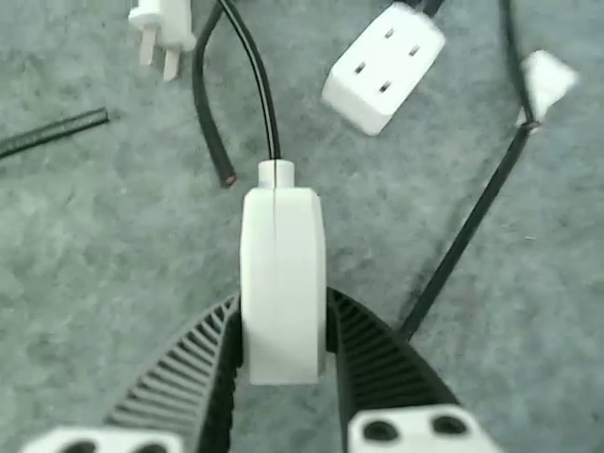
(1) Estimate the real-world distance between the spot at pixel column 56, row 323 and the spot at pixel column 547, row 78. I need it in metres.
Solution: 0.220 m
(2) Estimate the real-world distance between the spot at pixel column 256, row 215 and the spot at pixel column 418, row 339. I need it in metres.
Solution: 0.087 m
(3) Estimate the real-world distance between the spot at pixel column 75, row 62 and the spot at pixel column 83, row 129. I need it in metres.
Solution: 0.027 m
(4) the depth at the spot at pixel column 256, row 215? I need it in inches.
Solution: 4.6 in
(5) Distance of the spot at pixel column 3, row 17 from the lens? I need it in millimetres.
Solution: 160 mm
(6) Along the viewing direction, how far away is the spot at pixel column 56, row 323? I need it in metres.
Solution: 0.141 m
